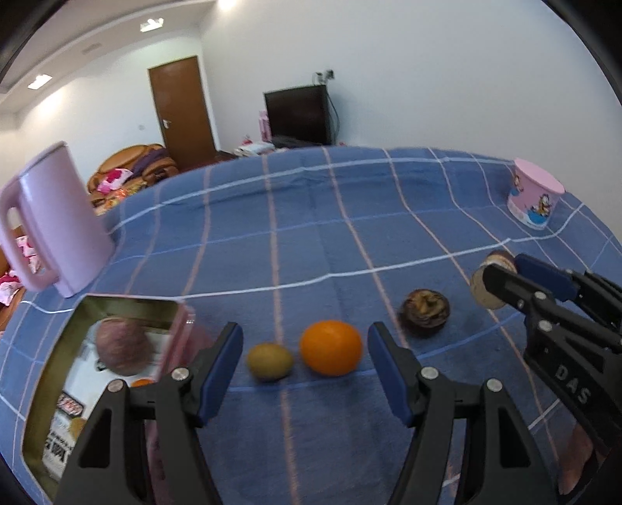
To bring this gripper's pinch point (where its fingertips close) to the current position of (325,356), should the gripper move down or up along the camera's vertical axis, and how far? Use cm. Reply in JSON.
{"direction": "down", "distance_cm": 1.9}

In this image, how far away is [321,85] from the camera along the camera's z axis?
1154 mm

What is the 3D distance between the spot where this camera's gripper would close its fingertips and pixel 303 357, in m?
0.025

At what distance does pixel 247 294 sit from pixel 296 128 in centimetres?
172.8

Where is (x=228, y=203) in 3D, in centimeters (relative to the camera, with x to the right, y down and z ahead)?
(-10.2, -8.4, 30.3)

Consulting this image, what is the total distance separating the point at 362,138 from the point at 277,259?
1.392 meters

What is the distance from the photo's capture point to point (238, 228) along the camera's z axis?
28.5 cm

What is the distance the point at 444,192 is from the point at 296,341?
0.302m

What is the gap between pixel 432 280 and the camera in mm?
194

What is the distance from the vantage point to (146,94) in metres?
2.394

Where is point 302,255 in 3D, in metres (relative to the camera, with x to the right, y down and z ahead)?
(-0.002, -0.010, 0.237)

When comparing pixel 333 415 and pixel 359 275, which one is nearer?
pixel 333 415

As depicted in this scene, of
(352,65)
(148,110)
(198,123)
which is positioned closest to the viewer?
(352,65)

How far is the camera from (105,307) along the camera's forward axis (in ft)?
0.543

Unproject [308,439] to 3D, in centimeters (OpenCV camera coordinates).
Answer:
(0.2, 10.1, 11.2)

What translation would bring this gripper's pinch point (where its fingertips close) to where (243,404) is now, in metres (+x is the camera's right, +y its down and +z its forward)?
(-0.039, 0.055, 0.001)

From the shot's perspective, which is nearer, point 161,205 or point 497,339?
point 497,339

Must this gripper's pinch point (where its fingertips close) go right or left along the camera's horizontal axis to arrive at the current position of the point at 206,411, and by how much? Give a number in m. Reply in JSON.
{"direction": "left", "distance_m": 0.031}

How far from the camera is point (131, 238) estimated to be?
1.012 ft

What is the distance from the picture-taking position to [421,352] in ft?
0.476

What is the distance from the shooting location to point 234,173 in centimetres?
31.0

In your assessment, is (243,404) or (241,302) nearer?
(243,404)

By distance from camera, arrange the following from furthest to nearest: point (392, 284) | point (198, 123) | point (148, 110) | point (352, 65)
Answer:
point (198, 123) → point (148, 110) → point (352, 65) → point (392, 284)

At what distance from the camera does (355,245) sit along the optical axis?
0.791 feet

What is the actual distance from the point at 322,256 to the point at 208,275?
0.117 m

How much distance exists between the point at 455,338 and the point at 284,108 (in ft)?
6.208

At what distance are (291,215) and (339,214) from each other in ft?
0.194
